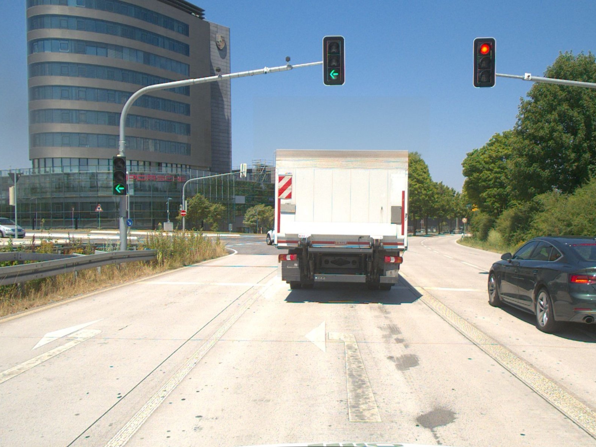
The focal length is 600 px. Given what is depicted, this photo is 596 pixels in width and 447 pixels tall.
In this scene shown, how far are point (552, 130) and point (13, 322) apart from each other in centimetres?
3920

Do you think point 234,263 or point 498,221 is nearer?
point 234,263

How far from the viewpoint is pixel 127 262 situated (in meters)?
16.8

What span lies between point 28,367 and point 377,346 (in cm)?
403

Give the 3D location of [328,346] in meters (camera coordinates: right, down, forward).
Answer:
(0.39, 1.48, 7.60)

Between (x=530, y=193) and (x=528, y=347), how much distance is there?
40.1 m

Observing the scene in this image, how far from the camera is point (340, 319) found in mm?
9790

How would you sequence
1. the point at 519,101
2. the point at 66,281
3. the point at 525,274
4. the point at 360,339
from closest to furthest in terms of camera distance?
the point at 360,339, the point at 525,274, the point at 66,281, the point at 519,101

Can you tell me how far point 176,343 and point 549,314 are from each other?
5.41 metres

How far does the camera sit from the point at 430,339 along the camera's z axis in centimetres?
798

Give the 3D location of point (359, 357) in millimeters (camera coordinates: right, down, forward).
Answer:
(718, 1484, 6973)

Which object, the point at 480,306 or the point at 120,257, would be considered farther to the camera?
the point at 120,257

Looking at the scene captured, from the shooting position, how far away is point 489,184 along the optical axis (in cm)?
6289

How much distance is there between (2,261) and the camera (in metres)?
11.1

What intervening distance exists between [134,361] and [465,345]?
407cm

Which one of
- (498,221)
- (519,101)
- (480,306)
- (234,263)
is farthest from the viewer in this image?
(498,221)

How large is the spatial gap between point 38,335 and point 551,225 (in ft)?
108

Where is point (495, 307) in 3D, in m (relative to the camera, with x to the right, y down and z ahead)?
(3.79, 1.53, 11.40)

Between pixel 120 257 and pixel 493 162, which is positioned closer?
pixel 120 257

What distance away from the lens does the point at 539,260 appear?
960 cm

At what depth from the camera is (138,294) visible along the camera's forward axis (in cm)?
1291

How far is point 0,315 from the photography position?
32.2ft

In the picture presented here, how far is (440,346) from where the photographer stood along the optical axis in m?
7.59
